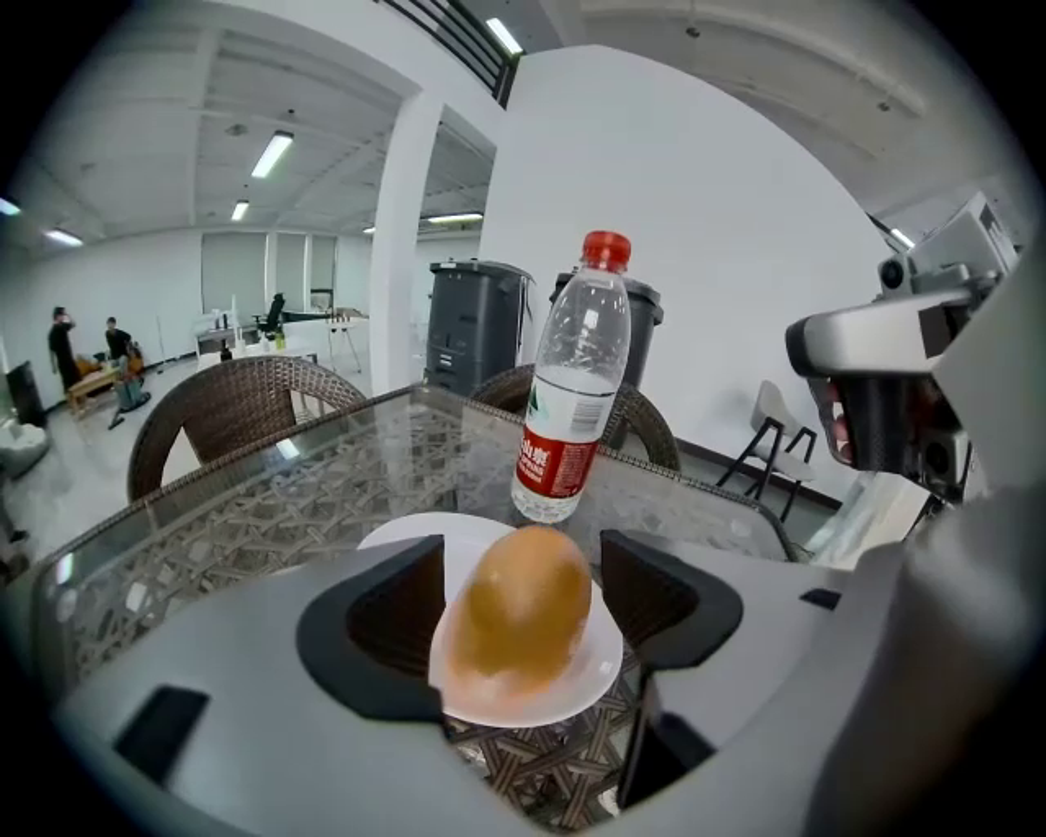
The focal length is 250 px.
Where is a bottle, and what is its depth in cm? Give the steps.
Position in the image: (567, 407)
Endpoints: (535, 368), (620, 387)
Size in pixels = √((620 − 535)² + (387 − 368)²) = 87 px
Real size ≈ 6.0 cm
Distance from the camera = focal length × real size ÷ size in pixels = 250 × 6.0 ÷ 87 = 17.2 cm
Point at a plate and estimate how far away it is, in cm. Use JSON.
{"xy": [478, 537], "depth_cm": 17.4}
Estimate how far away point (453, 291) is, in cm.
134.2
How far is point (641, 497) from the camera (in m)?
0.266
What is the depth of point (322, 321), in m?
3.067
